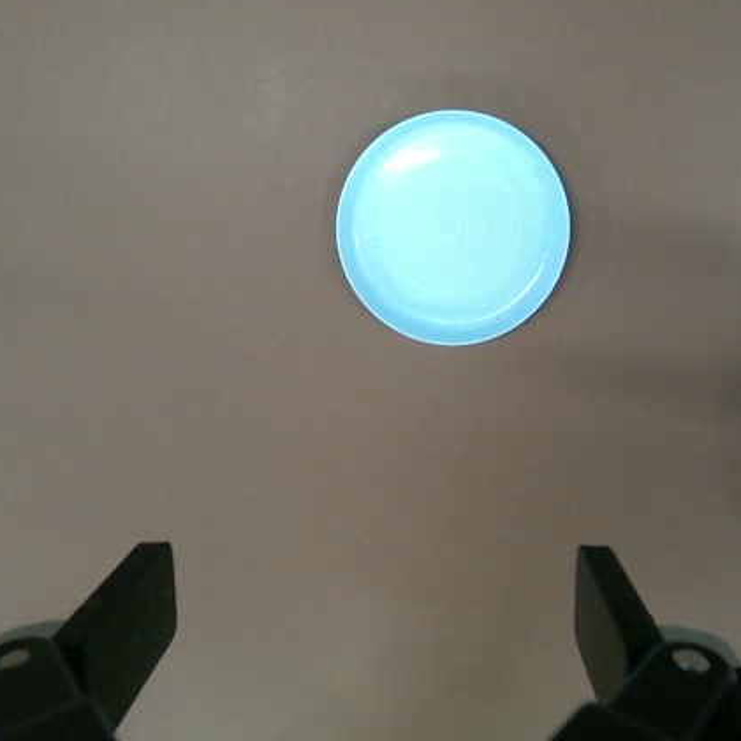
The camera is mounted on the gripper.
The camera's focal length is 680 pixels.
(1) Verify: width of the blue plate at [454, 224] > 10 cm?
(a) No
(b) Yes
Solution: b
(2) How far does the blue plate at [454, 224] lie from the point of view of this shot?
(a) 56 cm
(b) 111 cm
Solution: a
